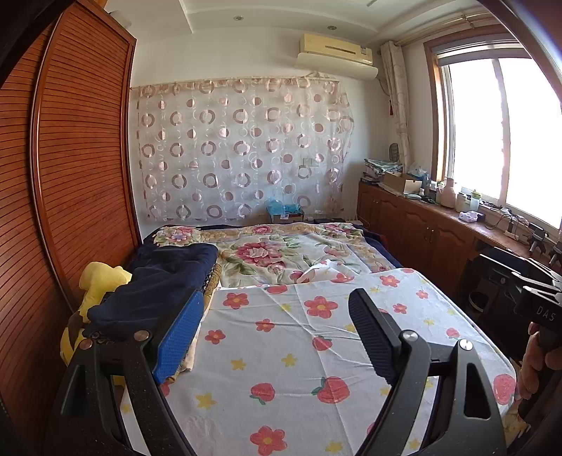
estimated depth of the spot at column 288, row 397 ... 22.9 centimeters
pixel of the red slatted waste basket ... not in the image
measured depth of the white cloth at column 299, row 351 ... 30.5 centimeters
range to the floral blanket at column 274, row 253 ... 113.7 centimeters
